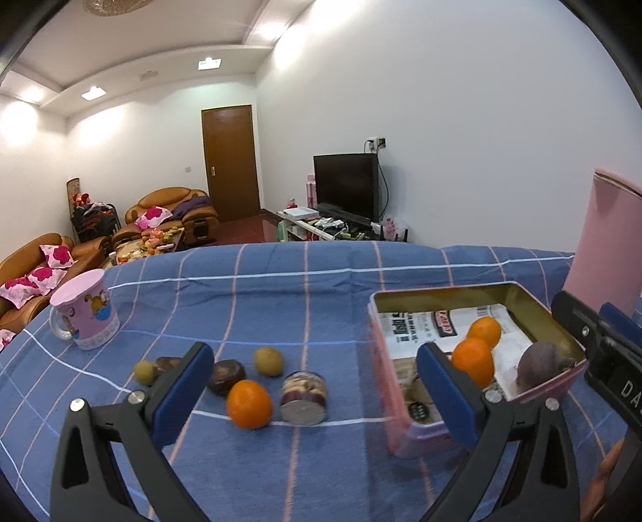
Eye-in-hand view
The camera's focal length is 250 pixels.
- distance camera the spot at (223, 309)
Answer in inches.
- 11.3 in.
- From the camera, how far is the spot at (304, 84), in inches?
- 80.6 in.
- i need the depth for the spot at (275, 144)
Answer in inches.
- 124.3 in.
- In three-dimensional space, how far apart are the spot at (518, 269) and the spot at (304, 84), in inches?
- 106.9 in.
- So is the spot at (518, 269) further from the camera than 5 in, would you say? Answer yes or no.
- Yes.
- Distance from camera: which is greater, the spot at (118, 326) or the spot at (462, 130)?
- The spot at (462, 130).
